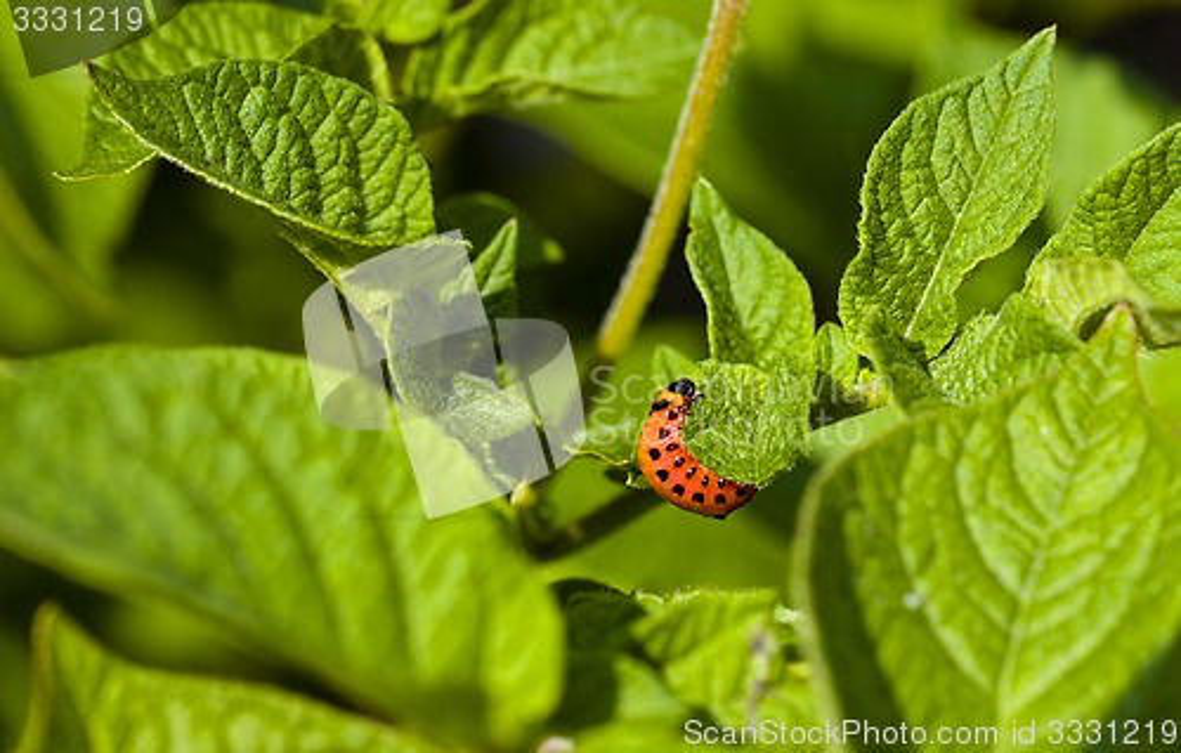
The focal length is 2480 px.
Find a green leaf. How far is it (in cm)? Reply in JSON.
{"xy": [289, 149], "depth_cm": 16.8}
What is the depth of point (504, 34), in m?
0.199
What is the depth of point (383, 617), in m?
0.138
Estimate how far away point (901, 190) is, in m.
0.174
